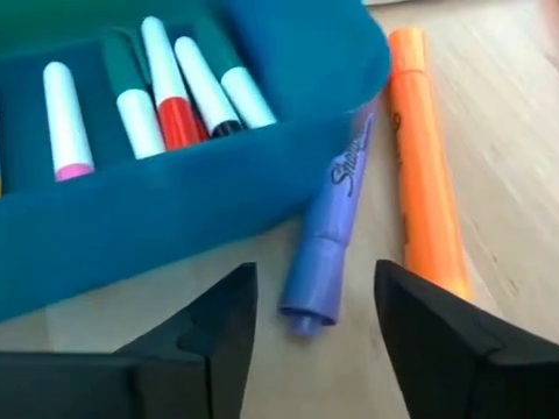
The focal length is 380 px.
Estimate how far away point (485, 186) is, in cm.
15.3
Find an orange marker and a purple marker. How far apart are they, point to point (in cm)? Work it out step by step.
Orange marker: pixel (433, 248), depth ≈ 12.5 cm
Purple marker: pixel (312, 295), depth ≈ 11.3 cm
Difference in the image plane ≈ 4.3 cm
Depth difference = 12.5 − 11.3 = 1.2 cm
Total distance = √(difference in the image plane² + depth difference²) = √(4.3² + 1.2²) = 4.5 cm
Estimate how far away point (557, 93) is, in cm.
18.0
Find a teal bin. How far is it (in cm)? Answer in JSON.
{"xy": [1, 256], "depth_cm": 8.1}
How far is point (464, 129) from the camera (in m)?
0.165
